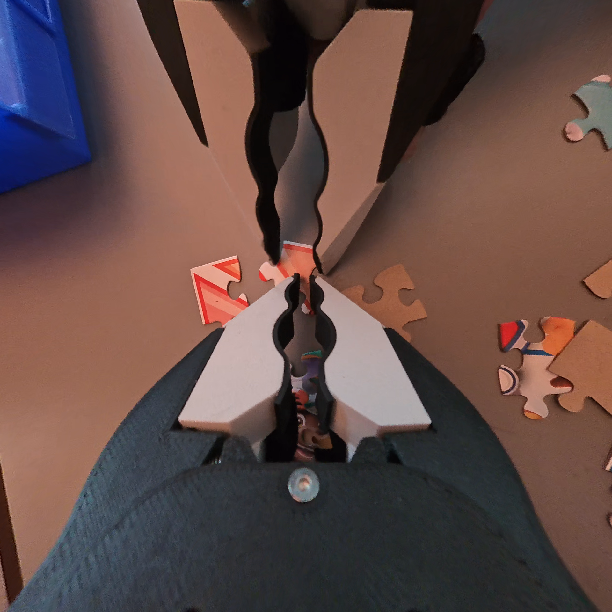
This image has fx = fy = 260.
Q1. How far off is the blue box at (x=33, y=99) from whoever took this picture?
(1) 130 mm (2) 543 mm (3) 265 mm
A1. (1) 130 mm

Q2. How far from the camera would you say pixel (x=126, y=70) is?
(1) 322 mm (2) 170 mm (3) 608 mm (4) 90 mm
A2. (2) 170 mm

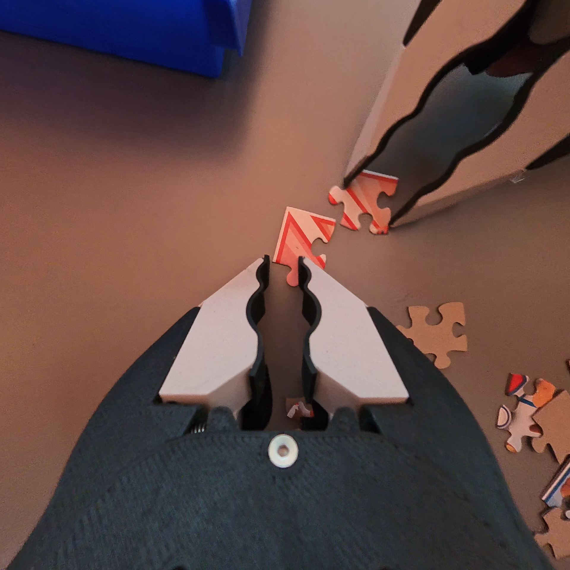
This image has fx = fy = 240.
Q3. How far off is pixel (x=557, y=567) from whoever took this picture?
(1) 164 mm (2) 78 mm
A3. (1) 164 mm

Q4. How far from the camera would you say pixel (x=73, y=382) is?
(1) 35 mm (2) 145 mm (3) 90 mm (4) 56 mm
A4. (2) 145 mm

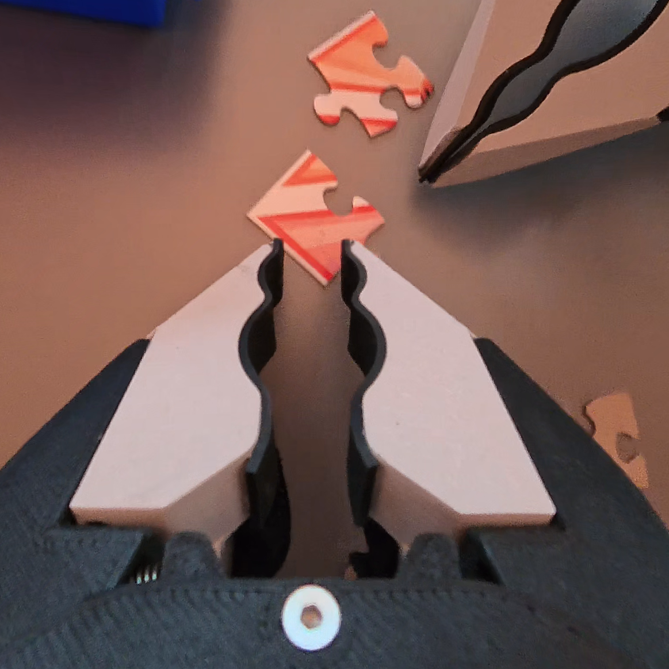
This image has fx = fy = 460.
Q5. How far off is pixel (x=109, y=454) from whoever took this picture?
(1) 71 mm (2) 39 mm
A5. (1) 71 mm

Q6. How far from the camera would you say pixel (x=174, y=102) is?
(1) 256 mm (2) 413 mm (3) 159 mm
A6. (3) 159 mm

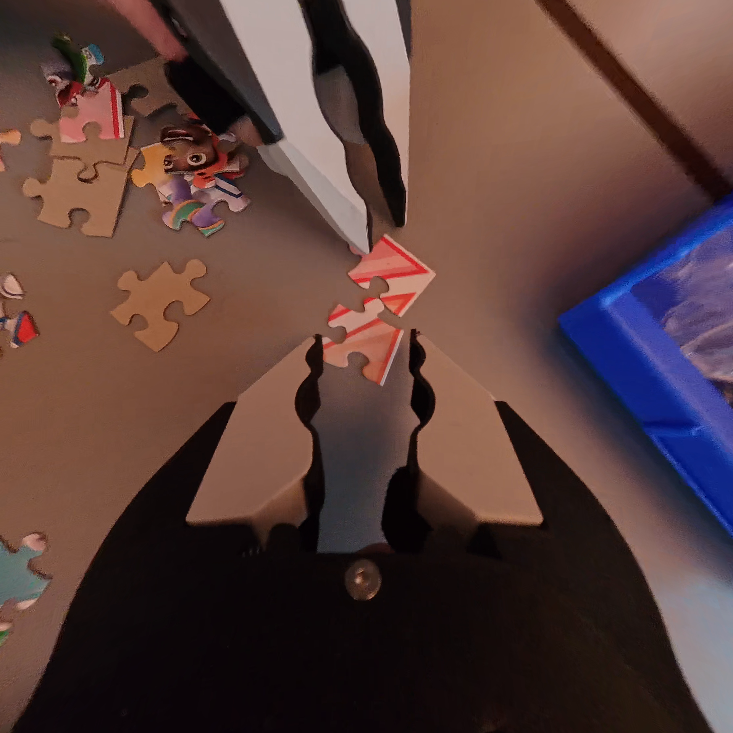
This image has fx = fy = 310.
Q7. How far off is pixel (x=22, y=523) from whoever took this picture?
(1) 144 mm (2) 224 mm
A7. (1) 144 mm

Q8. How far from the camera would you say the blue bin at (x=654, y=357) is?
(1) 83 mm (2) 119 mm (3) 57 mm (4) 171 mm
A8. (2) 119 mm

